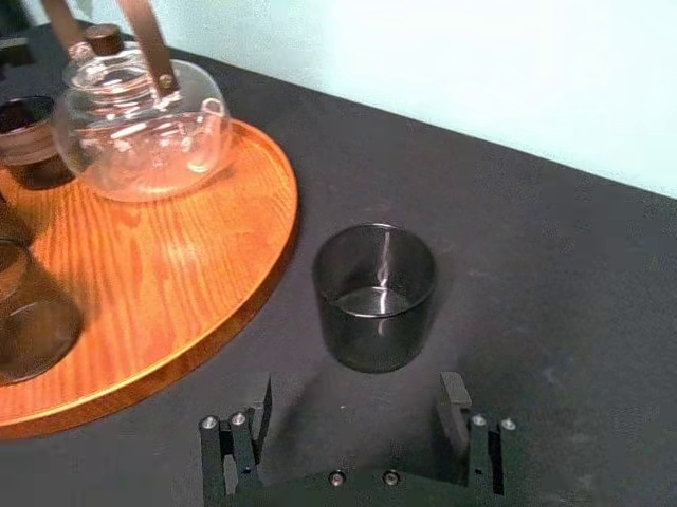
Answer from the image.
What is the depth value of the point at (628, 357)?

Around 23.3 cm.

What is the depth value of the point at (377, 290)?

Around 27.6 cm.

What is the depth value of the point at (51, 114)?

Around 35.5 cm.

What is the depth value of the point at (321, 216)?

Around 33.3 cm.

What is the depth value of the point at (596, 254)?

Around 28.6 cm.

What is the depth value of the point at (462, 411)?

Around 15.9 cm.

